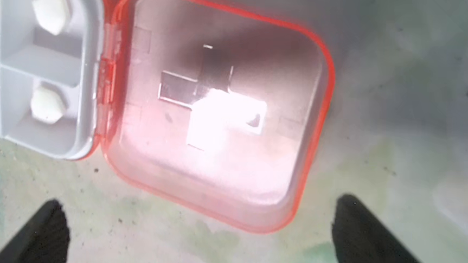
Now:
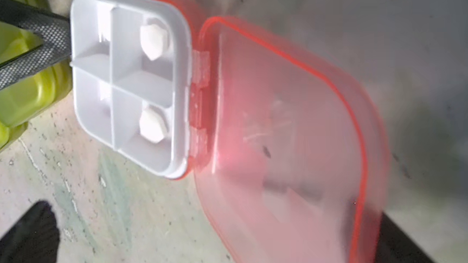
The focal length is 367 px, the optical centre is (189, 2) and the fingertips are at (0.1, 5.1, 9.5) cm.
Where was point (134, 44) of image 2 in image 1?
[26, 16]
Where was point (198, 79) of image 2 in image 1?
[109, 54]
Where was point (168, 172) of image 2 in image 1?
[70, 154]
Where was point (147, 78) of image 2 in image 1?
[42, 54]
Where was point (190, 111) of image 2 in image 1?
[98, 88]
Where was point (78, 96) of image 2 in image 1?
out of view
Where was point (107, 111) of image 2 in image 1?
out of view
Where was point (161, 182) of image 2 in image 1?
[48, 160]
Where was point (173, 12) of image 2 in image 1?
out of view
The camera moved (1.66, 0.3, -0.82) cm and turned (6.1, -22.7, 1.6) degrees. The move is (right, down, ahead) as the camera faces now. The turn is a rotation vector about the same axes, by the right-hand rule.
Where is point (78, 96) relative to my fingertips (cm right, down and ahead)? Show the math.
Same point in image 1: out of view, so can't triangulate
Estimated depth ≈ 17.0 cm
Right of the camera ≈ -5.2 cm
Down from the camera ≈ 4.1 cm
From the fingertips = (right, down, depth) - fingertips = (-5.2, 4.1, 17.0) - (0.1, 5.1, 9.5) = (-5.3, -1.0, 7.5) cm
Is that point where the fingertips would close? no
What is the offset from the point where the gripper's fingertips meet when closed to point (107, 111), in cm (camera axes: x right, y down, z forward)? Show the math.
Same point in image 1: out of view, so can't triangulate
Estimated depth ≈ 17.0 cm
Right of the camera ≈ -3.8 cm
Down from the camera ≈ 4.7 cm
From the fingertips = (right, down, depth) - fingertips = (-3.8, 4.7, 17.0) - (0.1, 5.1, 9.5) = (-3.9, -0.4, 7.5) cm
Is that point where the fingertips would close? no
